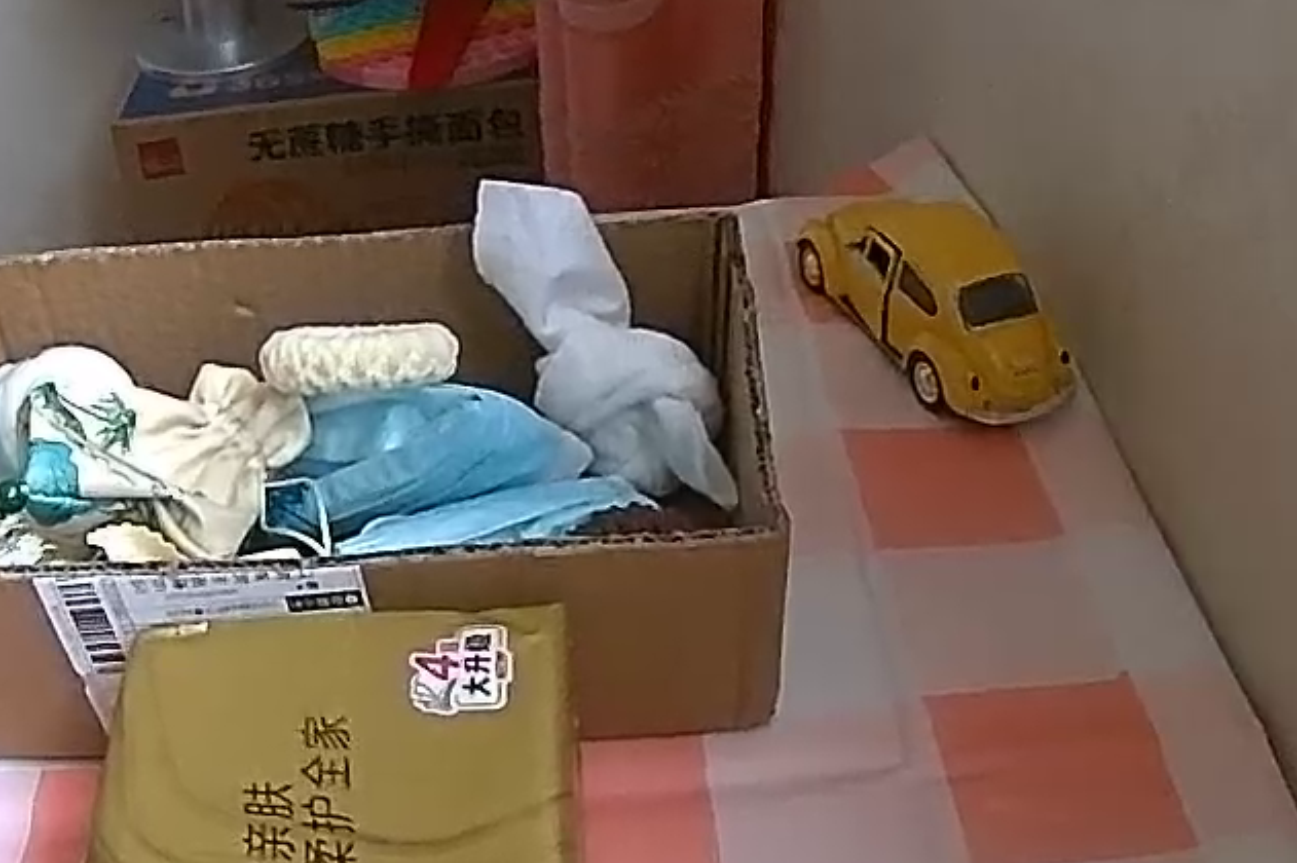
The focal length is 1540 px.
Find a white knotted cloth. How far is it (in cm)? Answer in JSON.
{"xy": [613, 370], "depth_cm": 40.1}
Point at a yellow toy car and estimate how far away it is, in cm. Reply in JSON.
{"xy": [952, 329], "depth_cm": 45.6}
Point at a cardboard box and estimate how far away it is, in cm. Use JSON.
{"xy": [681, 635], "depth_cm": 34.6}
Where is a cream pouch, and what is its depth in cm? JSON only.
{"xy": [223, 442], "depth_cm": 37.8}
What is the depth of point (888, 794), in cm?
35.7
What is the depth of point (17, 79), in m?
1.256
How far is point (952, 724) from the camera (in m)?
0.373
